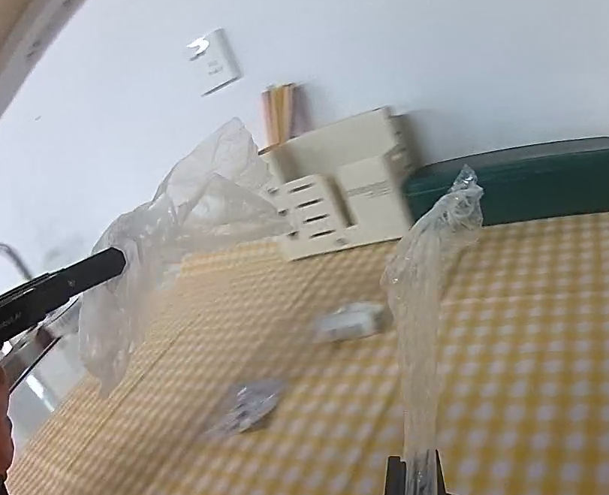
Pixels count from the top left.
Operator: Need the farther of pixel (309, 315) and the small white packet at (351, 322) from the camera.
Robot: pixel (309, 315)
Operator: The silver foil wrapper at (245, 408) — depth in cm?
Robot: 40.6 centimetres
Operator: How far is pixel (309, 315) away from the small white packet at (351, 322) in cm?
Robot: 9.8 centimetres
Operator: Checking: how far is pixel (159, 107) from my camera right now in cm?
Robot: 80.6 centimetres
Operator: Camera-to-pixel (269, 307) range in cm?
Robot: 58.7 centimetres
Operator: What is the direct line distance between the silver foil wrapper at (245, 408) and pixel (269, 307) in cm?
Robot: 19.4 centimetres
Operator: Depth of pixel (452, 405) from the viewer in cm?
Robot: 29.7 centimetres
Operator: Range to pixel (170, 489) in cm?
Robot: 35.2 centimetres
